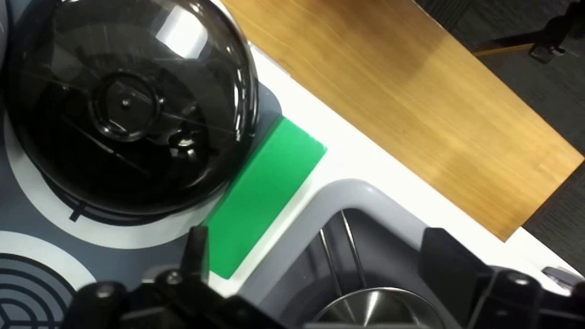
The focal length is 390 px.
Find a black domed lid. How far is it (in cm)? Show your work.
Position in the image: (132, 94)
Opposite edges: (8, 107), (256, 107)
Apparent size = 256 − 8 = 248 px
Physical size ≈ 11.9 cm
Depth = focal length × physical size / apparent size = 390 × 11.9 / 248 = 18.7 cm
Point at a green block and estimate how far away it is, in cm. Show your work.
Position in the image: (281, 163)
Opposite edges: (233, 182), (277, 215)
Apparent size = √((277 − 233)² + (215 − 182)²) = 55 px
Physical size ≈ 2.9 cm
Depth = focal length × physical size / apparent size = 390 × 2.9 / 55 = 20.6 cm
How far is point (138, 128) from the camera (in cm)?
18.8
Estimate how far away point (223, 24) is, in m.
0.185
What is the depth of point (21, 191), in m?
0.209
